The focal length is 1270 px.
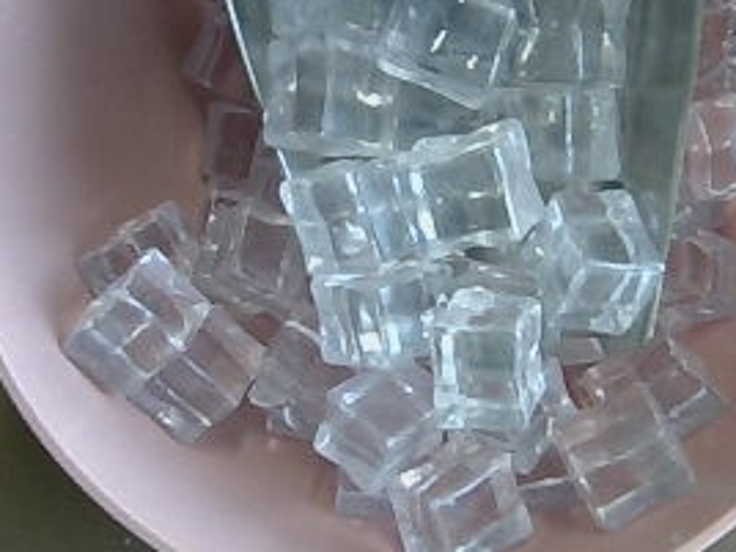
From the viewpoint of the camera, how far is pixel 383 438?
28.4cm

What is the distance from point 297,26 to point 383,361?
0.074 meters

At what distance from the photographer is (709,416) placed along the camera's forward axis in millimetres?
293

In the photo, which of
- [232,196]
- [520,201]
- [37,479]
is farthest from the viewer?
[37,479]

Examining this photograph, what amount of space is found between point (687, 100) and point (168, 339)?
0.423 feet

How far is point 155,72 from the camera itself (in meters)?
0.330

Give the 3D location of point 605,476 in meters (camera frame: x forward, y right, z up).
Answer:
(0.285, 0.054, -0.045)

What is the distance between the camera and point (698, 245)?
0.317m

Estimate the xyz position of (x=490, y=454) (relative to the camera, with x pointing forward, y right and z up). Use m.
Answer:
(0.284, 0.027, -0.040)

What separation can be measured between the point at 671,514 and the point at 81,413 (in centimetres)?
13.2

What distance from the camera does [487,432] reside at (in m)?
0.282

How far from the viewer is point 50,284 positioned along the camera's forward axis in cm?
29.4

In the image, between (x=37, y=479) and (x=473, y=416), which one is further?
(x=37, y=479)

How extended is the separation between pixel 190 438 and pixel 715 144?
14.4 cm

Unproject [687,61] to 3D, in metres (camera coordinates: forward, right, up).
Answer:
(0.256, 0.064, 0.043)

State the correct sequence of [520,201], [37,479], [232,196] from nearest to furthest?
[520,201]
[232,196]
[37,479]

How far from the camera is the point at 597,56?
0.269m

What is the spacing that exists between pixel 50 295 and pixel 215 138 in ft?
0.228

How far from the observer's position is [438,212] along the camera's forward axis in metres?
0.270

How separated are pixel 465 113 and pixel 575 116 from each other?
0.023 m

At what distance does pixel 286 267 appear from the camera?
30.0 centimetres
